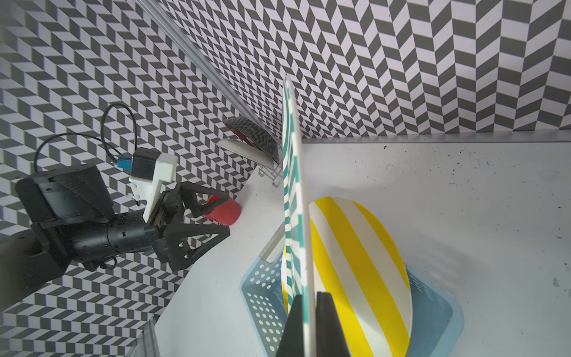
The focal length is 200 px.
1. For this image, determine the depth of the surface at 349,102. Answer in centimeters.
45.4 centimeters
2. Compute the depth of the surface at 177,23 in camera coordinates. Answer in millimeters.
562 millimeters
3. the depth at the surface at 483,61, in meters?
0.267 meters
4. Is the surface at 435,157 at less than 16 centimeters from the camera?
no
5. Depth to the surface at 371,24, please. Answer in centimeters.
30.4 centimeters
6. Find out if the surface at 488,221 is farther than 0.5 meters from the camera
no
